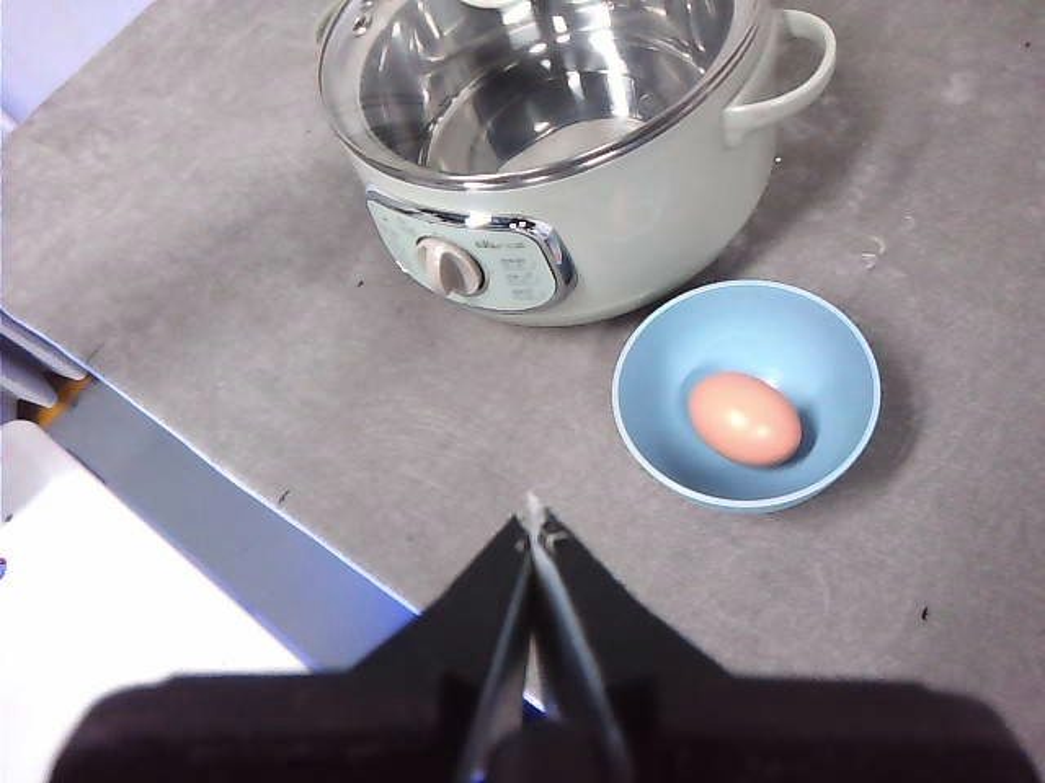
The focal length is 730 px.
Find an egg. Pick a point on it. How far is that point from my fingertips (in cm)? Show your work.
Where the fingertips would meet: at (534, 531), depth ≈ 13.4 cm
Egg: at (742, 416), depth ≈ 35.8 cm
Forward = object depth - fingertip depth = 35.8 - 13.4 = 22.4 cm
Right of the fingertips ≈ 10.0 cm
Down from the fingertips ≈ -1.3 cm
Distance = √(forward² + right² + down²) = √(22.4² + 10.0² + (-1.3)²) = 24.6 cm
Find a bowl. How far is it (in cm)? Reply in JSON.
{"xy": [774, 333], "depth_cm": 38.2}
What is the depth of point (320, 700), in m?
0.055
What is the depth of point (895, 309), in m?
0.404
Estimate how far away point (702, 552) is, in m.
0.367
